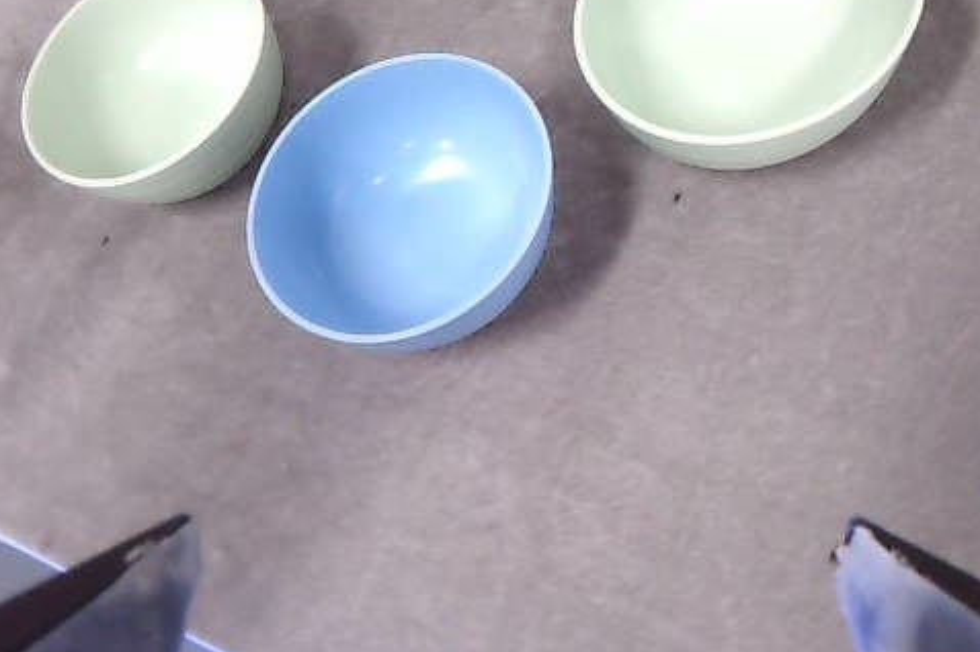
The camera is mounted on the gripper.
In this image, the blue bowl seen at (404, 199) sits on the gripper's left.
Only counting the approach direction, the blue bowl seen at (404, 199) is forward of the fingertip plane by 32.4 cm.
